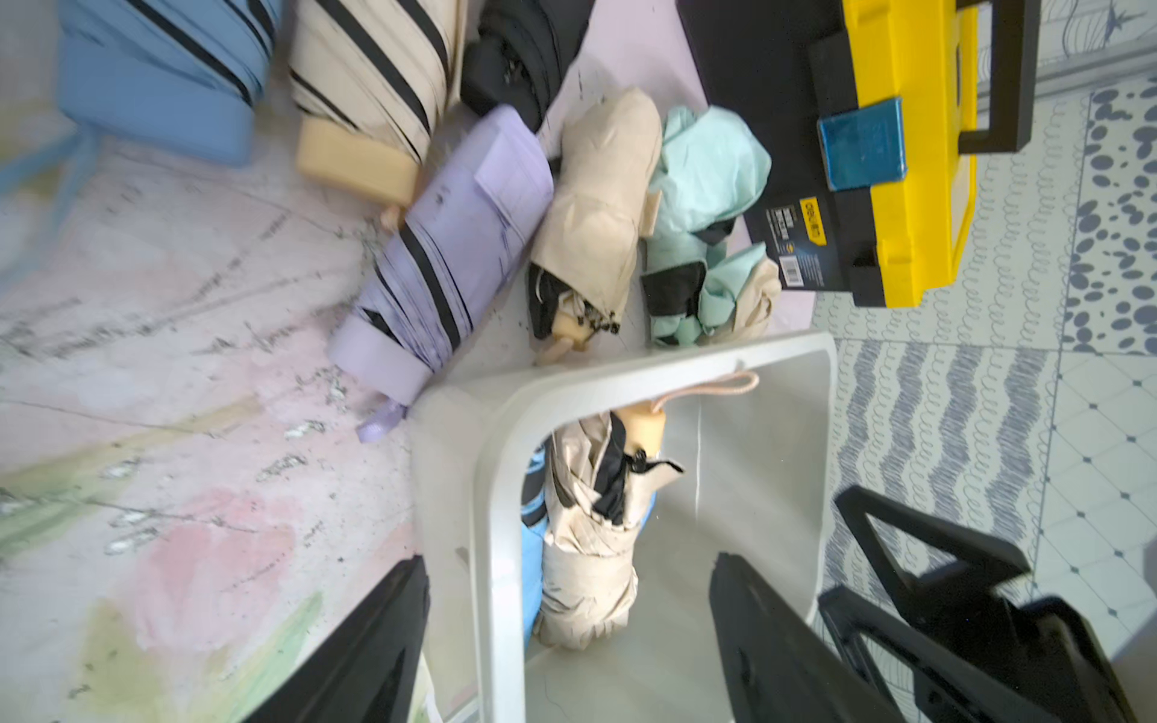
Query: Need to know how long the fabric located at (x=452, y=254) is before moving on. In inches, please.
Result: 6.1in
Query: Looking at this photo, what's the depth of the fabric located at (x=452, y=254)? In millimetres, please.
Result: 212mm
